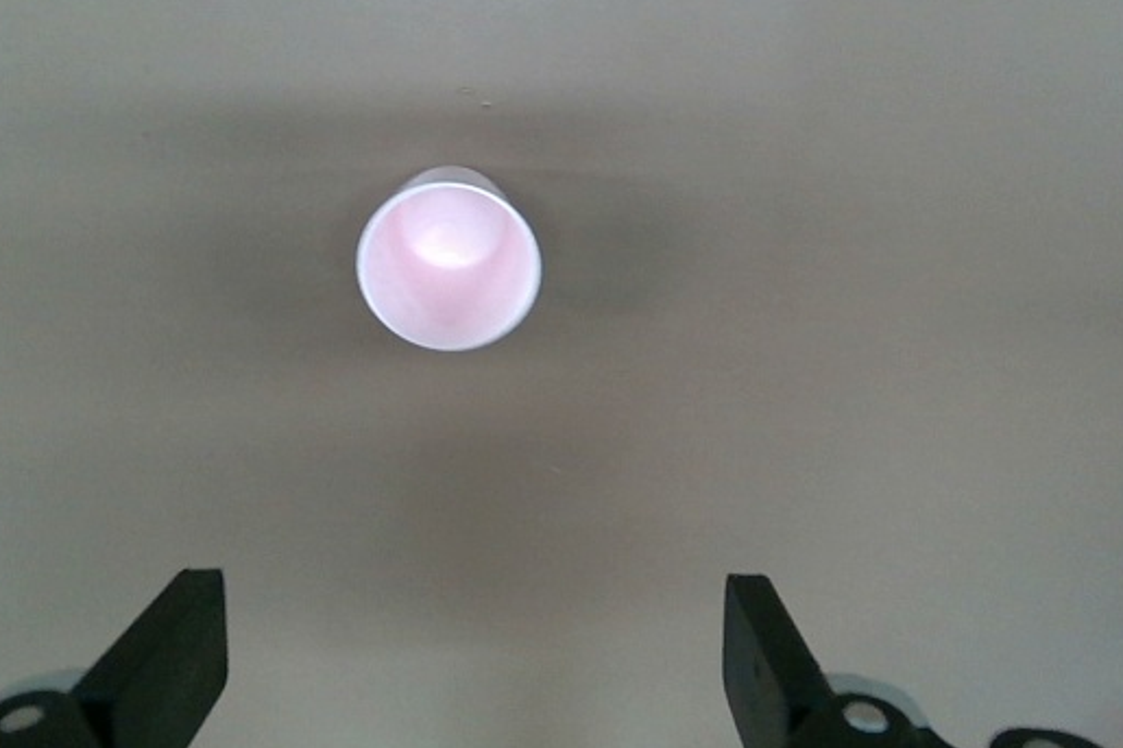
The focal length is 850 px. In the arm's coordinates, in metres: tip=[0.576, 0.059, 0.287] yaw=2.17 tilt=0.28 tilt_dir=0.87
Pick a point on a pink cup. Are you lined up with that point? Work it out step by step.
Pink cup: pixel (445, 254)
Spot straight below the gripper: (467, 202)
Error right in the picture ≈ -0.012 m
Error up in the picture ≈ -0.027 m
Picture right, in the arm's axes = (cos(yaw), sin(yaw)) = (cos(2.17), sin(2.17)) = (-0.564, 0.826)
Picture up, in the arm's axes = (-sin(yaw), cos(yaw)) = (-0.826, -0.564)
Move = error right · picture right + error up · picture up = -0.012 · (-0.564, 0.826) + (-0.027) · (-0.826, -0.564) = (0.029, 0.005) m
Target = tip + move = (0.576, 0.059) + (0.029, 0.005) = (0.605, 0.064) m
Distance to move = √(0.029² + 0.005²) = 0.029 m
Lined up (within 0.02 m)? 0.029 ≥ 0.02, so no
